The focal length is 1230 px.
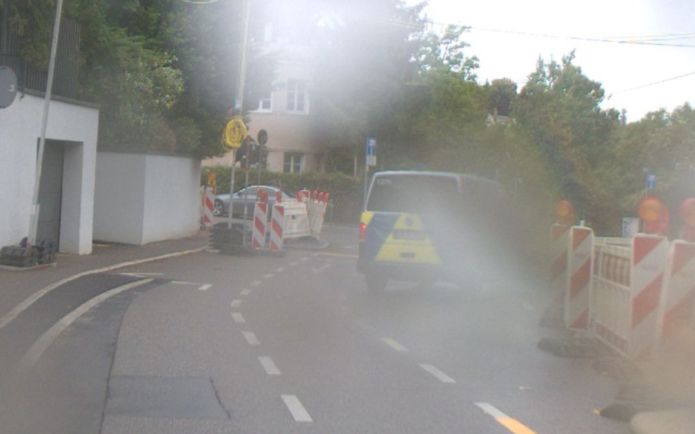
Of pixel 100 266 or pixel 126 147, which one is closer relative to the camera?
pixel 100 266

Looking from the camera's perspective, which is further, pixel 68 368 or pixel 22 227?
pixel 22 227

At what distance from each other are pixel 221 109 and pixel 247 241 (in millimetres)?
6231

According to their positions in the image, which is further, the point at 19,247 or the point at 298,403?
the point at 19,247

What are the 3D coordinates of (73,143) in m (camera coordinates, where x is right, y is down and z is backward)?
(-5.29, -1.35, -23.36)

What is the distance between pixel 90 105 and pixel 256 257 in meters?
5.45

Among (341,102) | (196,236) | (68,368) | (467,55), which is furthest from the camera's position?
(467,55)

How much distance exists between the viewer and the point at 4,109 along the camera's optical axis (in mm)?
18264

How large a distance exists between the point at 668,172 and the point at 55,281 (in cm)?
4401

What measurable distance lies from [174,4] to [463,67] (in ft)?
160

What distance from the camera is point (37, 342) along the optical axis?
36.3 ft

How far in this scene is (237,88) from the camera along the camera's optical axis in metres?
33.1

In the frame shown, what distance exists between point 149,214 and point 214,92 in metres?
5.03

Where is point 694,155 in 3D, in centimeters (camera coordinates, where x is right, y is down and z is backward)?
(1560, -268, -5768)

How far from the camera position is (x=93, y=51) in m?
27.5

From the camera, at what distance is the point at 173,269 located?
868 inches

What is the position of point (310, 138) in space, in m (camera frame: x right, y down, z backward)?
(-1.71, -3.39, -56.29)

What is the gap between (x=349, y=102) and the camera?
54.2 metres

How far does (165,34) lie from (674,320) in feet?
73.2

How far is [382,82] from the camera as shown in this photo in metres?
53.8

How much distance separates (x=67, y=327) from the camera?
40.5 ft

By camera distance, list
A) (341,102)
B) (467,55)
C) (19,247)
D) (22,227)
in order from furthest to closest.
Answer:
(467,55) → (341,102) → (22,227) → (19,247)

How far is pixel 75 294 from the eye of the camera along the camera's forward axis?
627 inches
